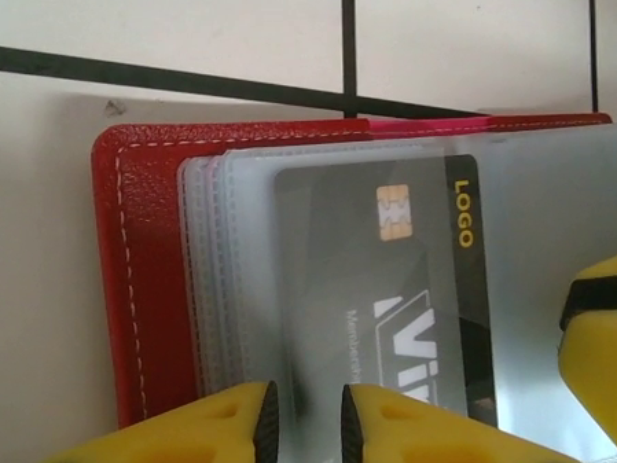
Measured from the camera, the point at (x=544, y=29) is 16.0 cm away.
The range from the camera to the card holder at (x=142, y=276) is 9.0 cm.
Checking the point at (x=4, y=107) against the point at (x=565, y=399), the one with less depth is the point at (x=4, y=107).
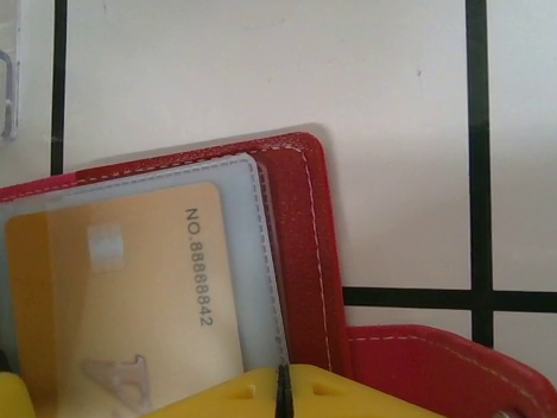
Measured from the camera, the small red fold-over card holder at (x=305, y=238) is 9.7 cm away.
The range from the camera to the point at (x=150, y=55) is 11.3 cm.
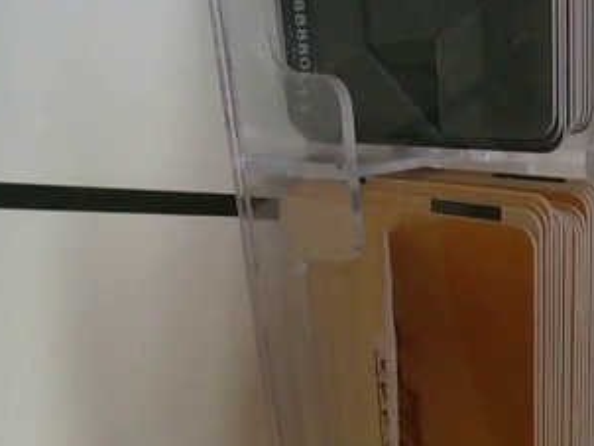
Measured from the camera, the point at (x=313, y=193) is 12.2 cm away.
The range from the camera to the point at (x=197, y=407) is 14.0 cm.
